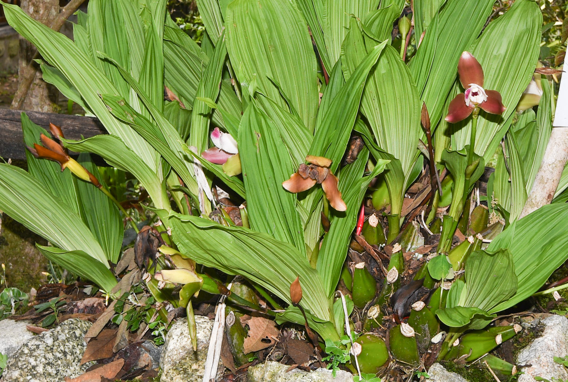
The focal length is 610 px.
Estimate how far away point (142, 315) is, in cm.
112.6
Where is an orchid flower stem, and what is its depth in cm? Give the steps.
Location: (472, 136)
Edge pixels: (469, 165), (476, 107)
Span in the image = √((476 − 469)² + (165 − 107)²) = 58 px
Actual span ≈ 7.9 cm
Depth = focal length × actual span ÷ span in the image = 610 × 7.9 ÷ 58 = 83.1 cm
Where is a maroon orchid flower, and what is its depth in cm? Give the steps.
Location: (472, 92)
Edge pixels: (469, 115), (470, 53)
Span in the image = √((470 − 469)² + (115 − 53)²) = 62 px
Actual span ≈ 8.3 cm
Depth = focal length × actual span ÷ span in the image = 610 × 8.3 ÷ 62 = 81.7 cm
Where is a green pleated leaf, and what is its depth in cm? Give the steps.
Location: (388, 113)
Edge pixels: (354, 22), (400, 211)
Span in the image = √((400 − 354)² + (211 − 22)²) = 195 px
Actual span ≈ 27.4 cm
Depth = focal length × actual span ÷ span in the image = 610 × 27.4 ÷ 195 = 85.7 cm
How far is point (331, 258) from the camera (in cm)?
84.7
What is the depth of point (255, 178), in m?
0.797
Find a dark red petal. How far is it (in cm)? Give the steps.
Location: (333, 192)
Edge pixels: (327, 175), (340, 210)
Span in the image = √((340 − 327)² + (210 − 175)²) = 37 px
Actual span ≈ 4.6 cm
Depth = focal length × actual span ÷ span in the image = 610 × 4.6 ÷ 37 = 75.8 cm
